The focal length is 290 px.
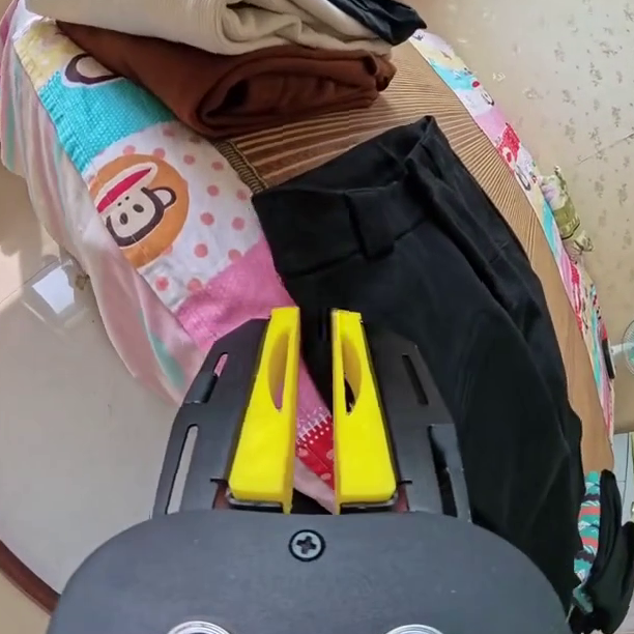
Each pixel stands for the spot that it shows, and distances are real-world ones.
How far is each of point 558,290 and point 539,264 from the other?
17.0 centimetres

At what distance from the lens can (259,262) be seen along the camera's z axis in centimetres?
18.2

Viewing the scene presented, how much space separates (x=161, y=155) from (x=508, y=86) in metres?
1.53

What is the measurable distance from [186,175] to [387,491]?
194mm

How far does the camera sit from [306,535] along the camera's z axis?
48 millimetres

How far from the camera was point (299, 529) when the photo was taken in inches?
1.90

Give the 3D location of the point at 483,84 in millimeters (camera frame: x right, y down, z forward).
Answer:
(763, -1074, 956)

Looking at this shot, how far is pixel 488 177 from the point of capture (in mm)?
540

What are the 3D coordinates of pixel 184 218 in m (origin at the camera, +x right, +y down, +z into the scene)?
(-0.079, -0.059, 0.160)

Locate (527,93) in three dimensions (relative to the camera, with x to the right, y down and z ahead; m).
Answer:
(0.936, -0.997, 0.859)

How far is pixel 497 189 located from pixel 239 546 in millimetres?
742

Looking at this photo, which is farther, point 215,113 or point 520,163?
point 520,163

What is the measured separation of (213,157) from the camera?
0.581 feet

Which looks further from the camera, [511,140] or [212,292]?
[511,140]

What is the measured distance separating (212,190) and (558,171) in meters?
1.49

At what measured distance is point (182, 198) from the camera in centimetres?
16.0

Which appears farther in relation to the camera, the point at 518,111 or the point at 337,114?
the point at 518,111

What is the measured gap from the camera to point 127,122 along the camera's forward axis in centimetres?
14.5

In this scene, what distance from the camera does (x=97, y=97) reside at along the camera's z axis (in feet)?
0.43

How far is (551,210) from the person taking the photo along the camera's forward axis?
36.81 inches

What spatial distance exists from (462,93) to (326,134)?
2.707ft

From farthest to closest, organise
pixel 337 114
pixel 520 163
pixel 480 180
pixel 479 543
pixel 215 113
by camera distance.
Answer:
pixel 520 163 > pixel 480 180 > pixel 337 114 > pixel 215 113 > pixel 479 543

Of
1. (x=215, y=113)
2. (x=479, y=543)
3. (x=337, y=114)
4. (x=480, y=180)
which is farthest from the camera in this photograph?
(x=480, y=180)
